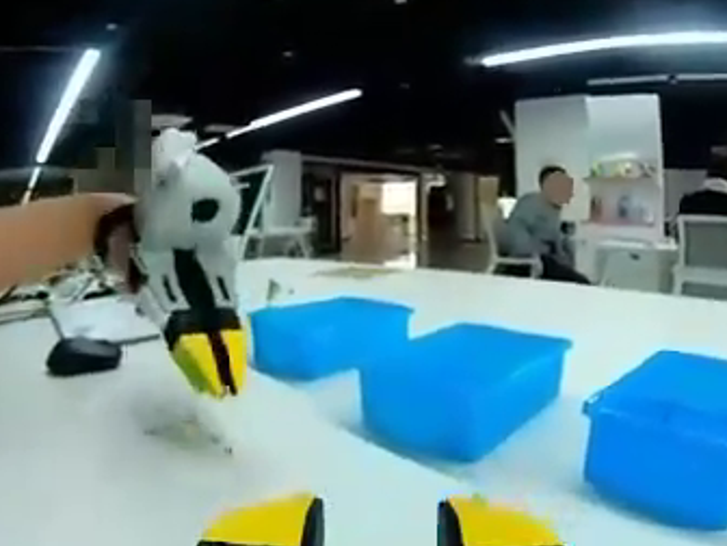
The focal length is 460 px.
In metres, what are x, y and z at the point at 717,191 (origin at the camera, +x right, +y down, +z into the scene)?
(1.919, -0.460, 1.915)

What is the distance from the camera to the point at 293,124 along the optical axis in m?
4.84

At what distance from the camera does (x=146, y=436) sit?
0.31 meters

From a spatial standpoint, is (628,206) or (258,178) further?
(628,206)

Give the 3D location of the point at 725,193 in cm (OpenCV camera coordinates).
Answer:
(195.4, -44.6, 187.6)

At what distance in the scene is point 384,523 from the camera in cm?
22.4

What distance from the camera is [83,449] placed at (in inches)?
11.07

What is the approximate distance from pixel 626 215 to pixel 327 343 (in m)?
3.77

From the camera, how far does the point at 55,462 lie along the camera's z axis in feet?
0.84

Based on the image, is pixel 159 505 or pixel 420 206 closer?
pixel 159 505

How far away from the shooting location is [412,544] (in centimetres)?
20.3

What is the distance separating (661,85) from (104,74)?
19.643 ft

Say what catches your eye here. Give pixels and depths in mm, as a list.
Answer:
- white table (109,521): 205 mm

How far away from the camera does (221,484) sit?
0.26 meters

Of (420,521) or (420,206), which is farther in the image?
(420,206)

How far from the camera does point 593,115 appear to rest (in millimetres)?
3605

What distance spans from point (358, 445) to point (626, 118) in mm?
4139

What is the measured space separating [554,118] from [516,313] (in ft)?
15.12
